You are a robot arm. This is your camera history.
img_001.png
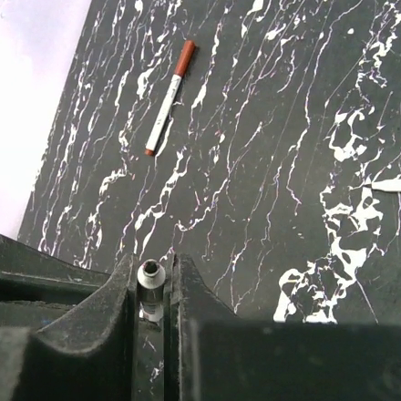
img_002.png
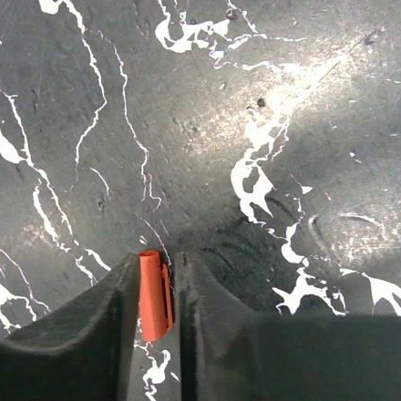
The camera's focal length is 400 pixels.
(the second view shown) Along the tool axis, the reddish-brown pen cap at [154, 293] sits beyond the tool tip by 0.6 cm.
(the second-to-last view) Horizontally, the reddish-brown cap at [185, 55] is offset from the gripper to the right.
